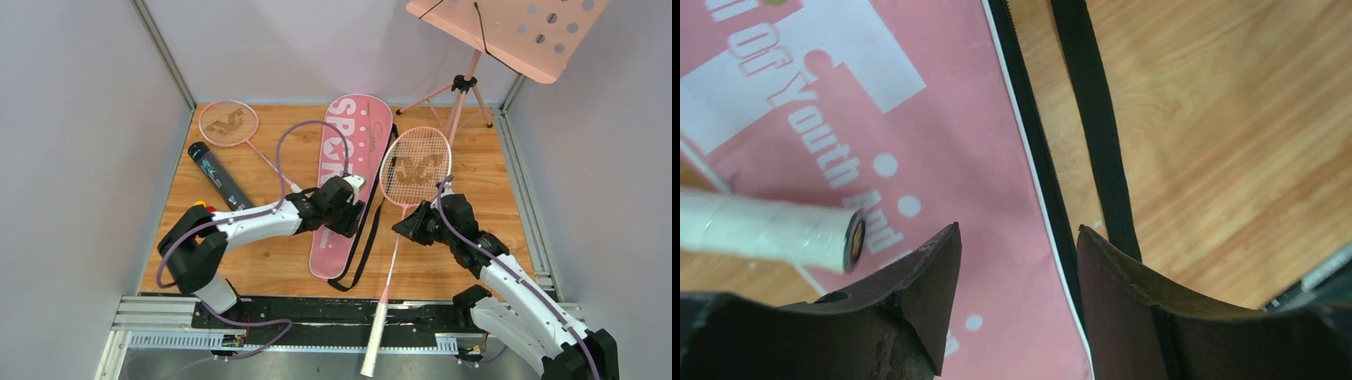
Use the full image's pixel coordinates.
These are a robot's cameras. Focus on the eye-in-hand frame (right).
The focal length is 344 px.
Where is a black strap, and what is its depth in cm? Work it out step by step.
Pixel: (1096, 119)
Edges: (1085, 133), (1116, 125)
Size in pixels = √((1116 − 1085)² + (133 − 125)²) = 32 px
True size ≈ 1.9 cm
Depth = focal length × true size / size in pixels = 344 × 1.9 / 32 = 20.4 cm
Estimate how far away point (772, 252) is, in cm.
14.6
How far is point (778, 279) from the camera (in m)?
0.184
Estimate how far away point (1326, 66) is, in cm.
21.8
